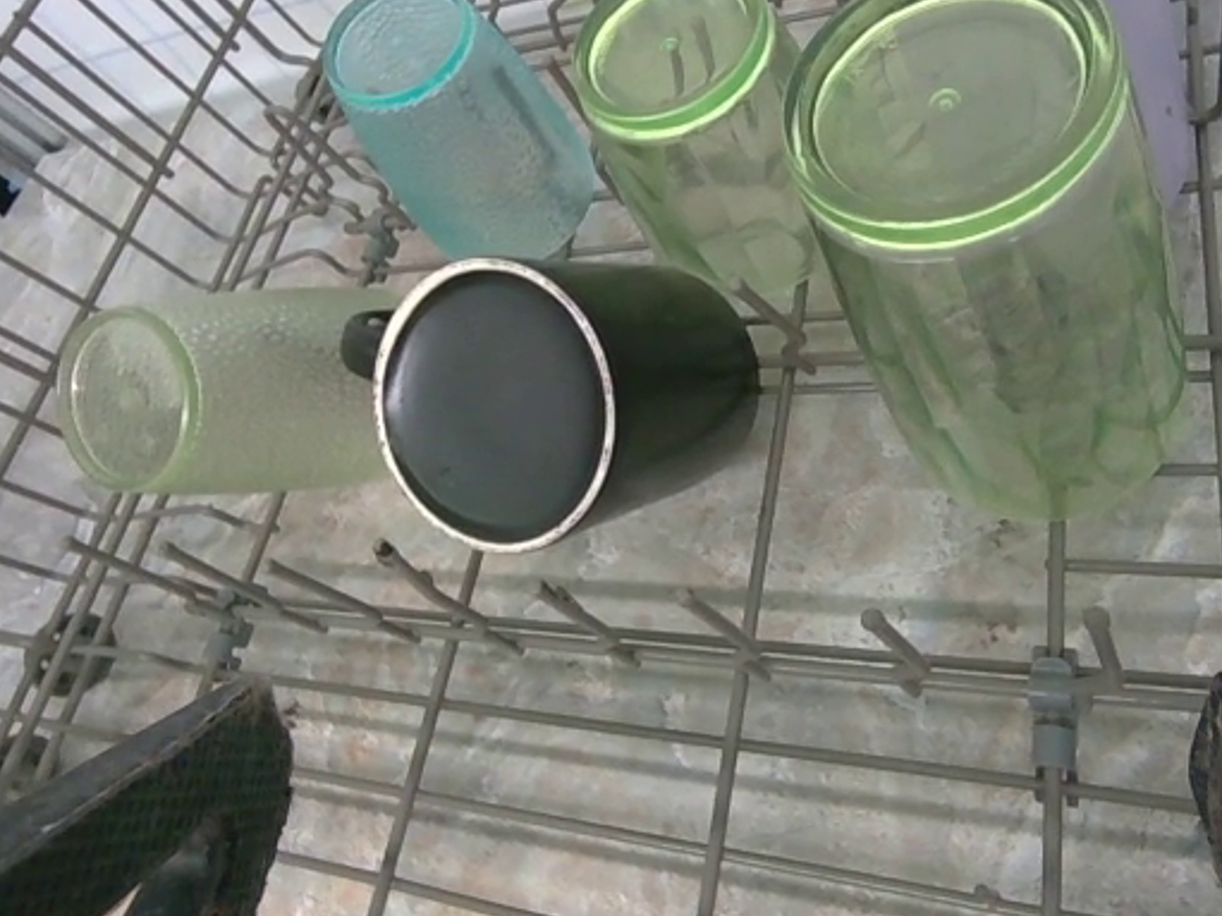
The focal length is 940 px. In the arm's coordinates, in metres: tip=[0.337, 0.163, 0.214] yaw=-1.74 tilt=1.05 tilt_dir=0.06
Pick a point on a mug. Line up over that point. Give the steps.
Mug: at (544, 400)
Where the gripper would land: (1008, 874)
Error right in the image ~ -0.087 m
Error up in the image ~ 0.105 m
Image right, in the arm's axes = (cos(yaw), sin(yaw)) = (cos(-1.74), sin(-1.74)) = (-0.168, -0.986)
Image up, in the arm's axes = (-sin(yaw), cos(yaw)) = (0.986, -0.168)
Move = error right * image right + error up * image up = -0.087 * (-0.168, -0.986) + 0.105 * (0.986, -0.168) = (0.118, 0.068) m
New position = tip + move = (0.337, 0.163) + (0.118, 0.068) = (0.455, 0.231) m
Distance to move = sqrt(0.118**2 + 0.068**2) = 0.136 m
Lined up to begin with (within 0.02 m)? 0.136 >= 0.02, so no
